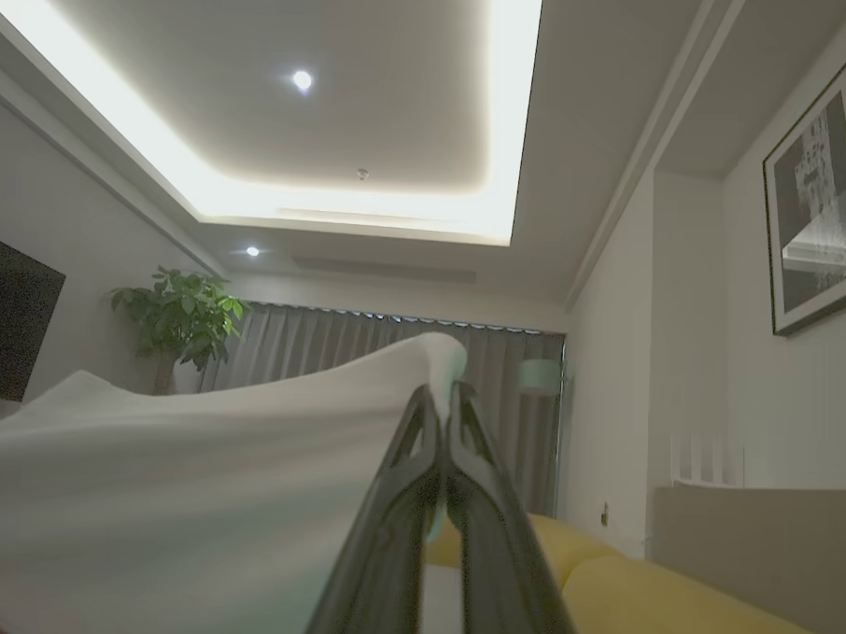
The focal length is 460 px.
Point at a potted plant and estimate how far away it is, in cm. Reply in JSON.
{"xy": [183, 312], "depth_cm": 294.6}
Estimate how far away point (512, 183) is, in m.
2.483
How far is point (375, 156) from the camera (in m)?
2.534
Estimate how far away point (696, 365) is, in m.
1.615
